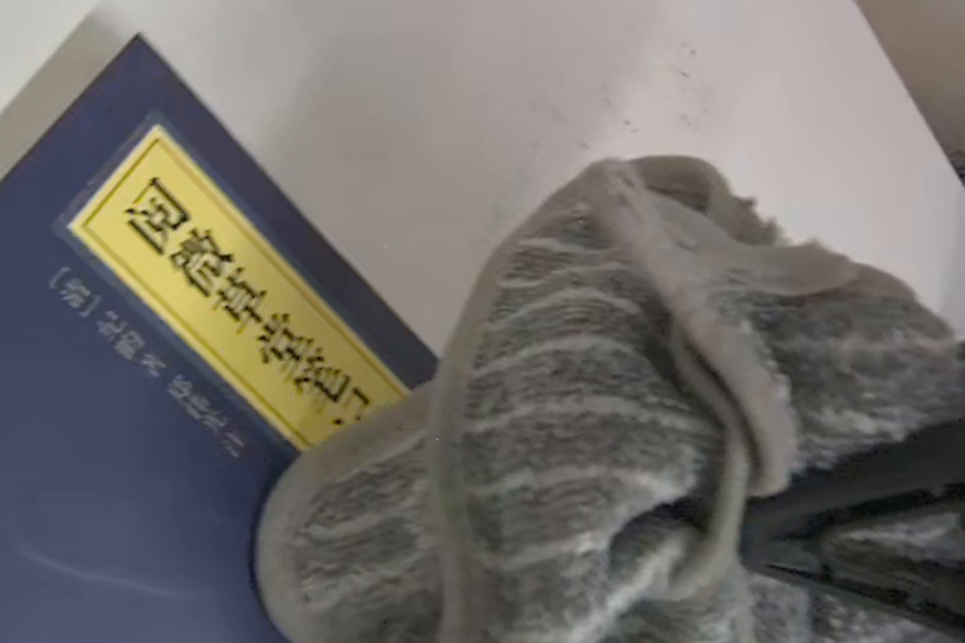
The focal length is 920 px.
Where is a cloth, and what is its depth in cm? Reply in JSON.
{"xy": [611, 526], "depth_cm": 15.0}
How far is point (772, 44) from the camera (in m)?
0.420
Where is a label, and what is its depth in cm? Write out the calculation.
Pixel: (213, 284)
Edge pixels: (183, 345), (282, 253)
Apparent span = √((282 - 183)² + (345 - 253)²) = 135 px
Real span ≈ 3.2 cm
Depth = focal length · real span / apparent span = 920 · 3.2 / 135 = 21.8 cm
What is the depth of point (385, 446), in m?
0.200
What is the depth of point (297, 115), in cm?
24.7
